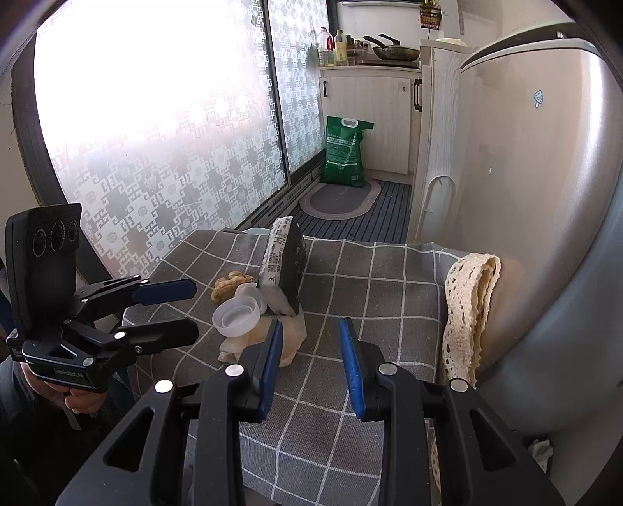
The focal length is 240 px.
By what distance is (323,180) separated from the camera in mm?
1408

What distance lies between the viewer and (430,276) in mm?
208

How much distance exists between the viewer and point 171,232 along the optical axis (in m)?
0.610

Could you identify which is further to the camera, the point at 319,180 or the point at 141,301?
the point at 319,180

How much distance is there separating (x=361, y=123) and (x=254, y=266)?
4.235 ft

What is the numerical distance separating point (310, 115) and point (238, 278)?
1363 mm

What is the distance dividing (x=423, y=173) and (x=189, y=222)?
0.665 m

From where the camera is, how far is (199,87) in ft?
1.699

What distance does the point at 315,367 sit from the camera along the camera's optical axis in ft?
0.550

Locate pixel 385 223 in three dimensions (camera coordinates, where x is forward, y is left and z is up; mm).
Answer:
(1058, -345, 179)

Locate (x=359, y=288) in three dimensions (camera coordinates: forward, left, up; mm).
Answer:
(213, -44, -24)

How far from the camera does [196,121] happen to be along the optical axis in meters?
0.565

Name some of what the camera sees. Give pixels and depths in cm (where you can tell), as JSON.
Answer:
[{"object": "patterned glass door", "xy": [155, 136]}, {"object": "tissue", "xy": [290, 338], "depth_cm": 17.5}]

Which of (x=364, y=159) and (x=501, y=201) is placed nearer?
(x=501, y=201)

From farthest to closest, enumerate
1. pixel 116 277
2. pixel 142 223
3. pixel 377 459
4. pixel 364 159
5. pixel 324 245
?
pixel 364 159 → pixel 142 223 → pixel 116 277 → pixel 324 245 → pixel 377 459

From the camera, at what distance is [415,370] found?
14.2 cm

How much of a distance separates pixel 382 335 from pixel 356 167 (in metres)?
1.291

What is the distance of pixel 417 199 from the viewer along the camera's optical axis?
1.735 feet
